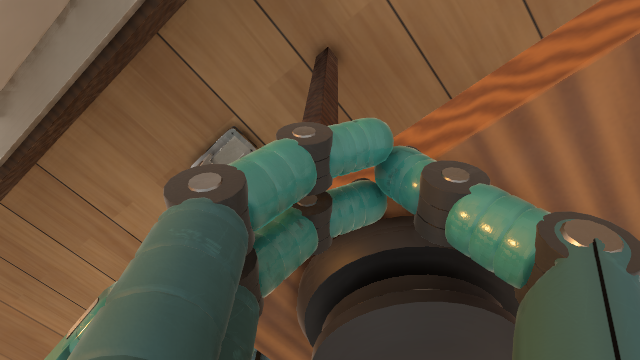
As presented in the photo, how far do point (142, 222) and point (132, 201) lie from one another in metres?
0.09

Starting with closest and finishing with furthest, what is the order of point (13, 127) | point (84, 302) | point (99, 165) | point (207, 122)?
point (13, 127) < point (207, 122) < point (99, 165) < point (84, 302)

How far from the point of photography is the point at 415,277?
0.516 feet

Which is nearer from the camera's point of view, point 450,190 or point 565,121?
point 450,190

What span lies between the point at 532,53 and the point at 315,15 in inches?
30.89

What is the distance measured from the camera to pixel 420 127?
181 millimetres

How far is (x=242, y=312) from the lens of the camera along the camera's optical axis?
0.08 metres

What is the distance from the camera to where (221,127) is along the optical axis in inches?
40.31

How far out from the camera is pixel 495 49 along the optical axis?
887mm

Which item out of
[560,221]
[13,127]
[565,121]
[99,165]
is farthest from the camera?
[99,165]

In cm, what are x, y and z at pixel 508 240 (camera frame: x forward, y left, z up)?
(8.3, -4.3, -1.4)

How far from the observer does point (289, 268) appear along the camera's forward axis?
10.1cm

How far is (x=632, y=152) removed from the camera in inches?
5.92

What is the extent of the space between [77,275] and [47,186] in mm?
397

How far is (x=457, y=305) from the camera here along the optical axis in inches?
5.55

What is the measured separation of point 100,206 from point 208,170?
130.5 centimetres

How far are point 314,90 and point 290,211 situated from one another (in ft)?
1.84

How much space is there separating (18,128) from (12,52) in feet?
1.28

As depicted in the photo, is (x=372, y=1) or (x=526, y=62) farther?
(x=372, y=1)

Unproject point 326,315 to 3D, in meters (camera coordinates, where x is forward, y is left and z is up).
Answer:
(0.187, -0.003, -0.070)

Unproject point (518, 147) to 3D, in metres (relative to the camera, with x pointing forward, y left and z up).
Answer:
(0.151, -0.083, 0.014)

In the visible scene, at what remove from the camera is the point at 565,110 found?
14.2 cm
